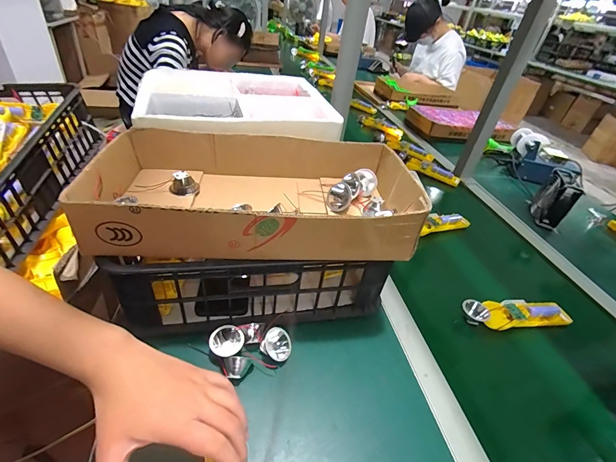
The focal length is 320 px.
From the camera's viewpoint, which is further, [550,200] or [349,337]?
[550,200]

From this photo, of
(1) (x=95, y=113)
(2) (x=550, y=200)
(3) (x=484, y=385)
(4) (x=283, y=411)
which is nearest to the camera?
(4) (x=283, y=411)

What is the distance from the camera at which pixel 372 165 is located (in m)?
0.56

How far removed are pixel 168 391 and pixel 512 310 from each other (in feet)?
1.79

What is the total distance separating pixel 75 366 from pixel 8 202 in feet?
1.32

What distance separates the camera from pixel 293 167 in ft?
1.83

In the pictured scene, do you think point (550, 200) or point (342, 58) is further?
point (550, 200)

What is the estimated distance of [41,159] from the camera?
578 millimetres

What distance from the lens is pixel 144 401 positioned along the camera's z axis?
268mm

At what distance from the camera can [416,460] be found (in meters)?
0.36

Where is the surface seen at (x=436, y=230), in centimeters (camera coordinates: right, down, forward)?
(29.6, -0.1, 72.8)

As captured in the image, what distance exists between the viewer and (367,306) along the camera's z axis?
52.1 centimetres

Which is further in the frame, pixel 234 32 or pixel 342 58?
pixel 234 32

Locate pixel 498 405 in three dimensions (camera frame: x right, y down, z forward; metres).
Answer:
(0.517, 0.475, 0.860)

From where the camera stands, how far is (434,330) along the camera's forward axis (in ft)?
3.35

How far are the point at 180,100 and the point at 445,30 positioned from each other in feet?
5.53

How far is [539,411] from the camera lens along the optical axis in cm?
78.9

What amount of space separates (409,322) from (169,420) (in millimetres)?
393

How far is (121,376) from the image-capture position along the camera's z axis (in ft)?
0.90

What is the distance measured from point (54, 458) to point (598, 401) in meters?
1.17

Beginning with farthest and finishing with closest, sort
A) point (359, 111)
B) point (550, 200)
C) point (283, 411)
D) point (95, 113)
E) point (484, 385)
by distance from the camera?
point (95, 113) → point (359, 111) → point (484, 385) → point (550, 200) → point (283, 411)

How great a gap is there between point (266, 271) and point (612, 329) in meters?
0.97

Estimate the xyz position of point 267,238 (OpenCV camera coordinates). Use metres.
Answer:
(-0.048, 0.009, 0.377)
